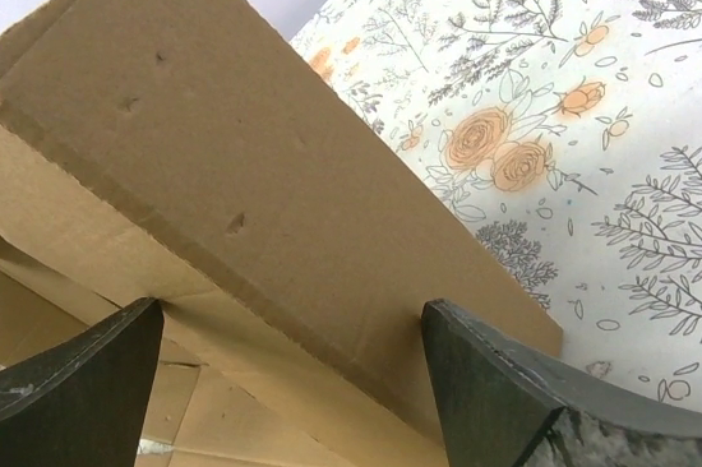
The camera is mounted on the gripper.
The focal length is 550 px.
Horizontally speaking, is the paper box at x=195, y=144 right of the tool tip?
nope
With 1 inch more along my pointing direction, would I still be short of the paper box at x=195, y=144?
nope
